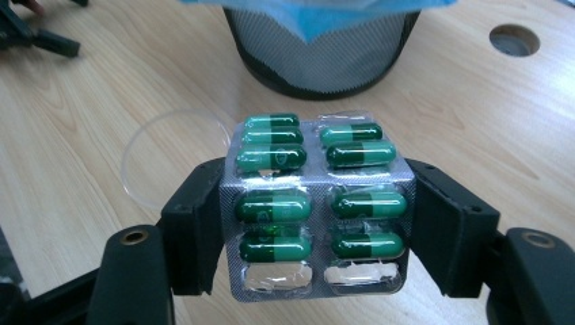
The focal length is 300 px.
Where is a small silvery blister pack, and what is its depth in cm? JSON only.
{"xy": [318, 184], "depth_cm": 8.3}
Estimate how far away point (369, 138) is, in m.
0.097
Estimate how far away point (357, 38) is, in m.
0.235
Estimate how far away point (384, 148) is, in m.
0.088
